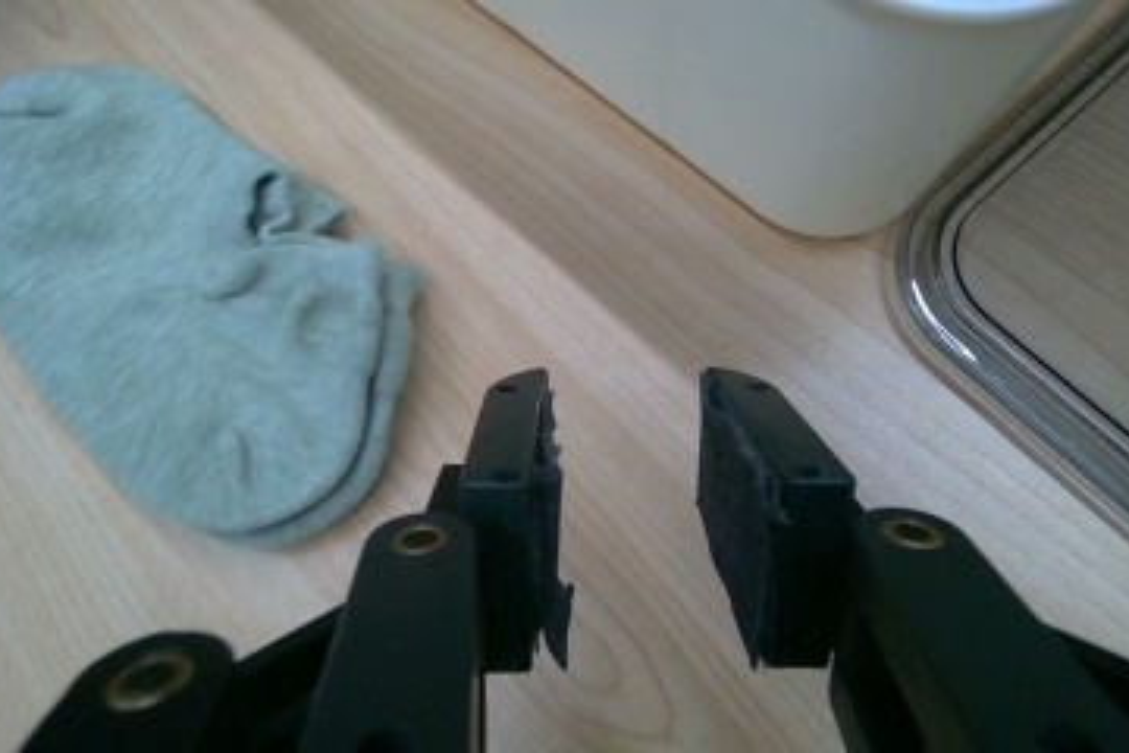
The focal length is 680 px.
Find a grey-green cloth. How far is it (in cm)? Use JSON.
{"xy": [202, 321], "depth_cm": 16.8}
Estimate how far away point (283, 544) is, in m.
0.154
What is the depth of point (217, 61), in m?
0.202
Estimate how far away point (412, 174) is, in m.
0.184
